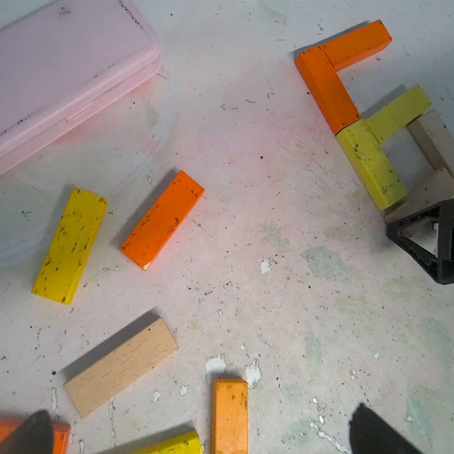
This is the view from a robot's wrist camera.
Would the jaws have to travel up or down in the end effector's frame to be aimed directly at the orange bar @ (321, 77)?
For pointing at the orange bar @ (321, 77), the required vertical shift in gripper coordinates is up.

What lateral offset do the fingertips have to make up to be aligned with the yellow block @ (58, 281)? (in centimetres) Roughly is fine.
Roughly 11 centimetres left for the yellow block @ (58, 281).

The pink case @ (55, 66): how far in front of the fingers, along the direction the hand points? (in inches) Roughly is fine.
Around 9 inches forward.

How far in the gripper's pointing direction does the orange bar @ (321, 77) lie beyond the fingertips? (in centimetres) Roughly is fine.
Roughly 30 centimetres ahead of the tips.

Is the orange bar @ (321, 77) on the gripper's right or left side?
The answer is right.

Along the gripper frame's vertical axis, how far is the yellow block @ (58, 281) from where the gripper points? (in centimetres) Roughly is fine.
The up/down offset of the yellow block @ (58, 281) from the tool axis, in the gripper frame, is 5 centimetres down.

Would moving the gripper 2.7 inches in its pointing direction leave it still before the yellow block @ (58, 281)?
Yes.

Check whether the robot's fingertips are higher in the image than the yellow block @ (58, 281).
No.

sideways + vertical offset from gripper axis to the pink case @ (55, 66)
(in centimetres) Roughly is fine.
The in-plane displacement from the gripper axis to the pink case @ (55, 66) amounts to 12 centimetres left and 9 centimetres up.

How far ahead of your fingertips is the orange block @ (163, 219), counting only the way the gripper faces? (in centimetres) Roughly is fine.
That'd be 18 centimetres.

